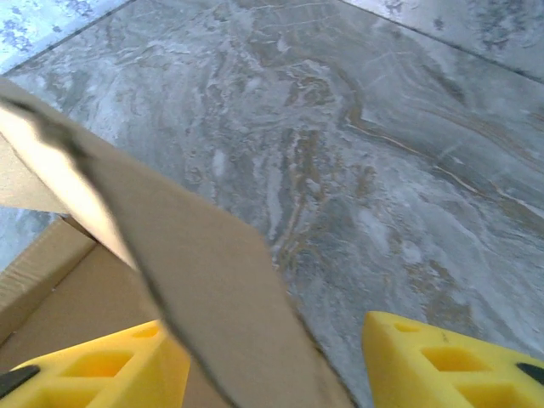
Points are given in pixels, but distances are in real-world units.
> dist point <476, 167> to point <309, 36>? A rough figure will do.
25 cm
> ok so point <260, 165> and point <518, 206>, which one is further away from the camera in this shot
point <260, 165>
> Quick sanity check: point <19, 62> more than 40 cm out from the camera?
yep
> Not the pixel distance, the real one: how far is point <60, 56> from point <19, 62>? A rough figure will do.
10 cm
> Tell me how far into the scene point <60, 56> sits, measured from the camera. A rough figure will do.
52 cm
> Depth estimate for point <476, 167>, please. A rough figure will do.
25 cm
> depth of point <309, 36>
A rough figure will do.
39 cm
